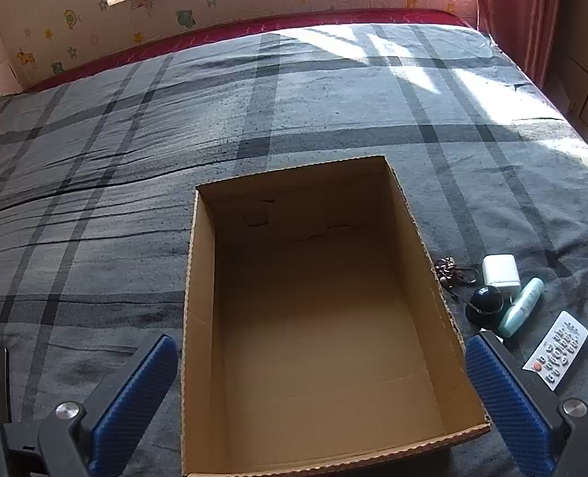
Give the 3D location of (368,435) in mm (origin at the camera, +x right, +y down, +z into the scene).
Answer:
(70, 192, 294)

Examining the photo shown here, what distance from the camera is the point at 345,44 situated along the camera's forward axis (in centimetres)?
80.2

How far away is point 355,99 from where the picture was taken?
65.3 centimetres

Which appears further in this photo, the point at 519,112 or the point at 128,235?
the point at 519,112

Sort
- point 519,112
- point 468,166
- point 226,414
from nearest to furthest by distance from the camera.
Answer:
point 226,414, point 468,166, point 519,112

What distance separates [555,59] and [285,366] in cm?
161.9

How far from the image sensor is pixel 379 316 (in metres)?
0.372

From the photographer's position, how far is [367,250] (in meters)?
0.428

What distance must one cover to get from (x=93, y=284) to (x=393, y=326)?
16.47 inches

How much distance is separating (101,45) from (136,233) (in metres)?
1.232

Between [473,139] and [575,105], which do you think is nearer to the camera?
[473,139]

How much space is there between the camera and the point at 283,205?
1.344ft

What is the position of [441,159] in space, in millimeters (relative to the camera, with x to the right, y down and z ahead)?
(239, -129, 519)

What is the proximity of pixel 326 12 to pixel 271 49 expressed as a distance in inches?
20.44

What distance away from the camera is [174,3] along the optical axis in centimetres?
108.6

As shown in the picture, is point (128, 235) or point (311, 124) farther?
point (311, 124)

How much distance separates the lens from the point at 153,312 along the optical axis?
412 mm

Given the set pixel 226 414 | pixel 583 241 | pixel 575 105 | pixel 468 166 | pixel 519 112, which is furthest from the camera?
pixel 575 105

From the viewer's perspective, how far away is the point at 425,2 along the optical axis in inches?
42.94

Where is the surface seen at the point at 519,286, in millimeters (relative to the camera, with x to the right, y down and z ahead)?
(261, 57, 340)

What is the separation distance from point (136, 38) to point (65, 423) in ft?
5.100

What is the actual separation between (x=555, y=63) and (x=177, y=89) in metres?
1.503

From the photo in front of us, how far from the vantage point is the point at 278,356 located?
1.178 ft
